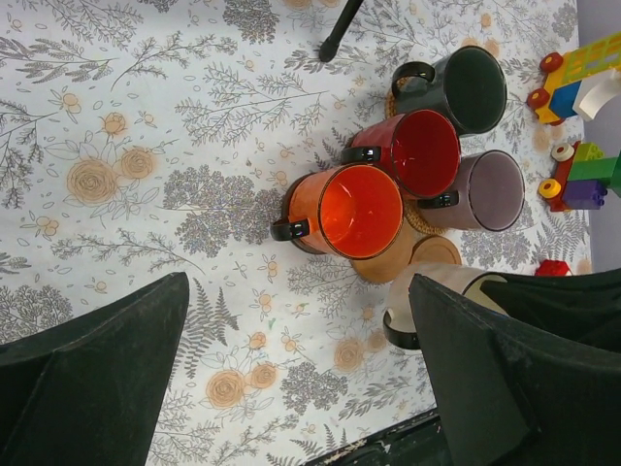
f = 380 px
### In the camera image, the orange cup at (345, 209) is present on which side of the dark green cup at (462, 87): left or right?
left

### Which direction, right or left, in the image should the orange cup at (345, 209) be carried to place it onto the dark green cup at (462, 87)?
right

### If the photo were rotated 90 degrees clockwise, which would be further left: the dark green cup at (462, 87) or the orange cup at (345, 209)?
the orange cup

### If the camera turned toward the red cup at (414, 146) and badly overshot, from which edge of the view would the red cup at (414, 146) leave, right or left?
left

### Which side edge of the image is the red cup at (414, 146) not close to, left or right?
left

